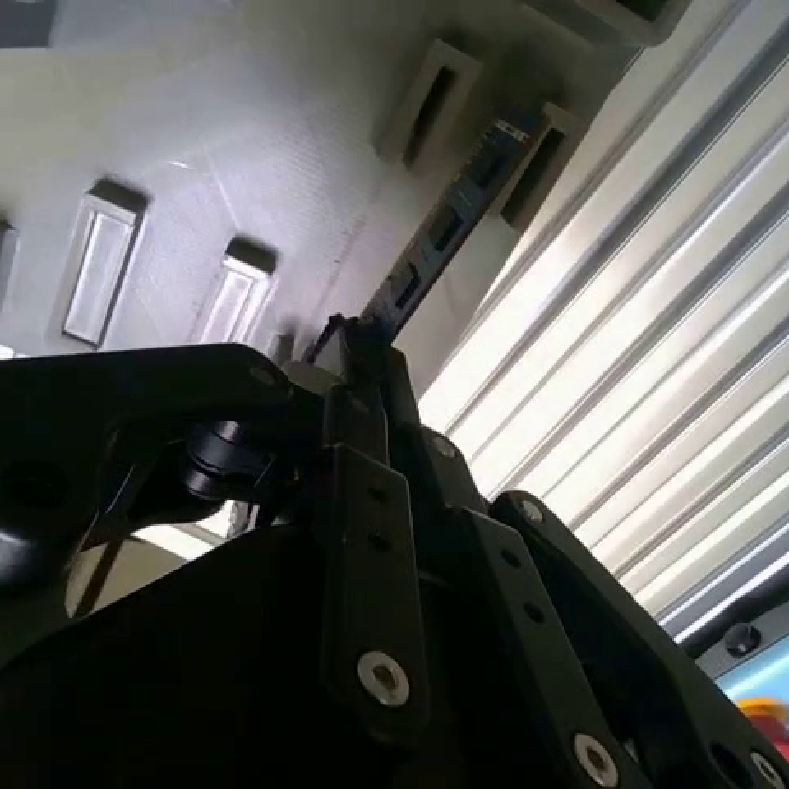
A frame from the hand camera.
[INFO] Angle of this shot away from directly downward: 31 deg
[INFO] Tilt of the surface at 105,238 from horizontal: 7 deg
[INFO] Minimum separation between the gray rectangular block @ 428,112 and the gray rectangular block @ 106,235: 3.1 inches
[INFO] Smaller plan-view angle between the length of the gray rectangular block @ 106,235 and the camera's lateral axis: 63 deg
